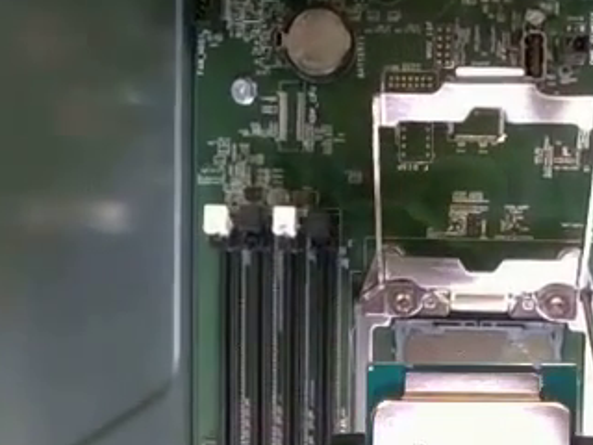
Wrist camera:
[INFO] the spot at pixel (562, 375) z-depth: 15.6cm
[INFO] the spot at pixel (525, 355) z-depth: 21.5cm
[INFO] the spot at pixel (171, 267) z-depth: 23.1cm
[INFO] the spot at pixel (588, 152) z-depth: 21.3cm
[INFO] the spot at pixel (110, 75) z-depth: 18.8cm
